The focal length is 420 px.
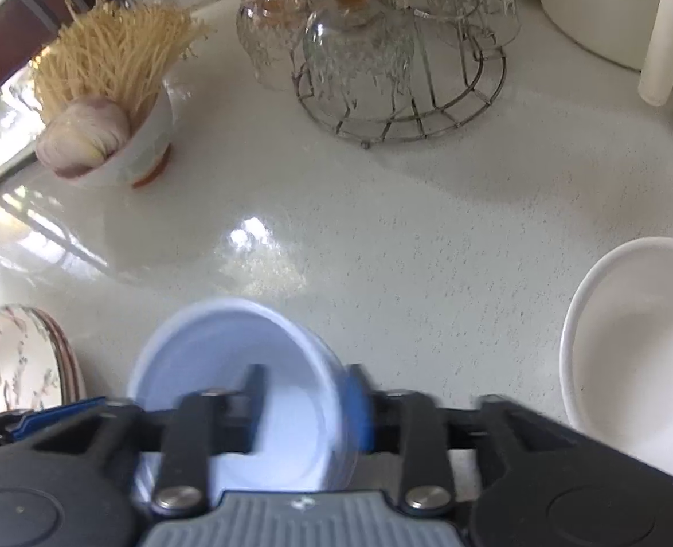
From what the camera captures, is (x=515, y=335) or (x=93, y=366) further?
(x=93, y=366)

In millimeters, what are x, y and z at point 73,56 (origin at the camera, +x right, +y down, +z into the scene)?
(-212, -179, 266)

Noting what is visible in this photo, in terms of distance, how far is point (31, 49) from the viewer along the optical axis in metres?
0.346

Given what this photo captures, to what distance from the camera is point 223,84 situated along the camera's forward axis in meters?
0.365

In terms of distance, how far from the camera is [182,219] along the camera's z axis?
0.310 meters

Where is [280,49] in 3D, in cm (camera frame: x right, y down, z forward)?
(-3.5, -14.7, 25.0)

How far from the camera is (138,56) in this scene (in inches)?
10.37

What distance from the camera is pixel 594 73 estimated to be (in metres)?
0.262

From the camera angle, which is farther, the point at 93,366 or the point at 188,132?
the point at 188,132

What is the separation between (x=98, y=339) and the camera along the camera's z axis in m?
0.288

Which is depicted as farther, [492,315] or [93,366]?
[93,366]

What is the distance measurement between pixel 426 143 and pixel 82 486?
27.5cm

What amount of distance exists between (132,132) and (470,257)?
24.6 centimetres

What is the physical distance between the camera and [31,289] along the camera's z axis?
0.336m

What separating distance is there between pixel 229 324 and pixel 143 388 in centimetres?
5.3

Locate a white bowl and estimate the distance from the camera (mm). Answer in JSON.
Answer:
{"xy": [659, 354], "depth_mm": 183}

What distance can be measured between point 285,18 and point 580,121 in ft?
0.694

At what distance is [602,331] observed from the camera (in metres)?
0.200
